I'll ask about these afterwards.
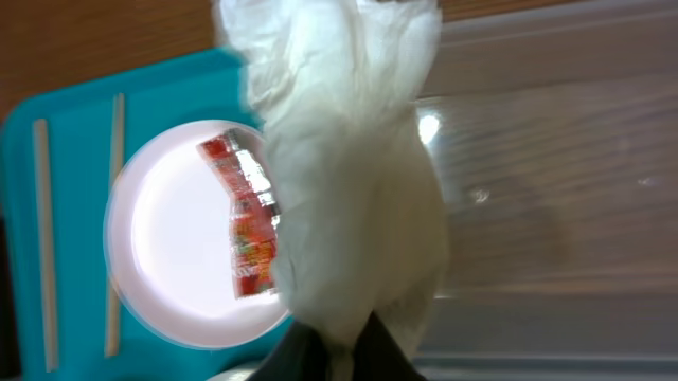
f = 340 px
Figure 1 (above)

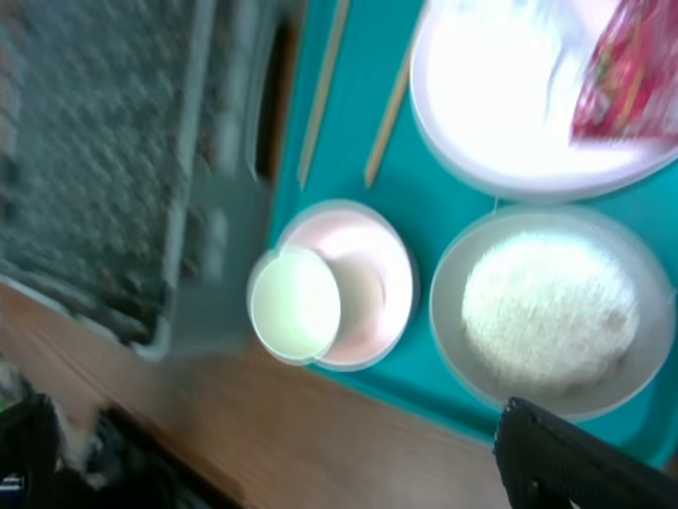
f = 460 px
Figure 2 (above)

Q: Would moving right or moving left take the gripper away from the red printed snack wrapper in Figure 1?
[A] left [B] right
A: B
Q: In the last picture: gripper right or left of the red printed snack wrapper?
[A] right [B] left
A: B
